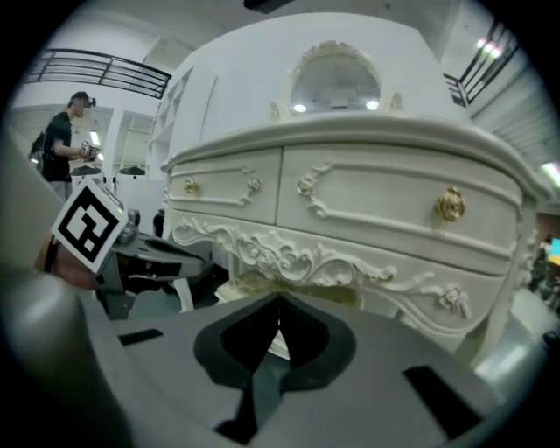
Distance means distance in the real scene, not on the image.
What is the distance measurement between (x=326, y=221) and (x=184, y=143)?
1224 mm

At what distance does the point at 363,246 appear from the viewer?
5.28 inches

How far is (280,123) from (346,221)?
15.2 centimetres

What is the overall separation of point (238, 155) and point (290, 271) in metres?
0.207

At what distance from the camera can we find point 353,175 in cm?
13.1

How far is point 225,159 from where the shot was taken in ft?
0.713

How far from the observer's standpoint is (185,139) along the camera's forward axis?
0.797 metres

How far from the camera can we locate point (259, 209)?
0.203 meters

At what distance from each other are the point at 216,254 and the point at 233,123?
894 millimetres

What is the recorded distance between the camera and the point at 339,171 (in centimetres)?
13.8

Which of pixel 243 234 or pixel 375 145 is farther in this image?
pixel 243 234

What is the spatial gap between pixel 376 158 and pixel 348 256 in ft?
0.374

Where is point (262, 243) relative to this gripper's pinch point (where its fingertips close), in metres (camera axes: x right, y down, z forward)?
(-0.022, -0.024, 0.091)

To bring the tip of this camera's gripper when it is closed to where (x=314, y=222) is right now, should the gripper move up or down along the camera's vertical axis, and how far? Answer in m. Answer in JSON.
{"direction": "up", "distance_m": 0.055}

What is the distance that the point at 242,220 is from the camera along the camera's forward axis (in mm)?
223

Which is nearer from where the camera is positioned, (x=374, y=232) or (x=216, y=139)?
(x=374, y=232)

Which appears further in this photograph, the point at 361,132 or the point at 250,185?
the point at 250,185

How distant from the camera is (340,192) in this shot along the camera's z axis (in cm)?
14.2

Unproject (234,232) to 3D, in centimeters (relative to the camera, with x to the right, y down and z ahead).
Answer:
(-8.1, 1.4, 22.4)

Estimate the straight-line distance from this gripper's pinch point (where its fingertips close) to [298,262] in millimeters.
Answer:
73

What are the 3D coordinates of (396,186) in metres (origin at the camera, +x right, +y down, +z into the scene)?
(0.120, -0.039, 0.108)

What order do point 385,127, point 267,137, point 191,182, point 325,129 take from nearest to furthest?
1. point 385,127
2. point 325,129
3. point 267,137
4. point 191,182

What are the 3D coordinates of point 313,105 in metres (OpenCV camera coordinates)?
(0.167, -0.613, 0.530)

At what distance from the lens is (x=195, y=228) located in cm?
26.9

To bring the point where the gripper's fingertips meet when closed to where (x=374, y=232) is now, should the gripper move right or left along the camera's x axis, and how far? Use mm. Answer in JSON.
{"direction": "right", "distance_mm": 109}

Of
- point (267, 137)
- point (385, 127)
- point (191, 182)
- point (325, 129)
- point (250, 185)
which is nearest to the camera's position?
point (385, 127)

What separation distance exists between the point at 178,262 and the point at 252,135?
0.202 metres
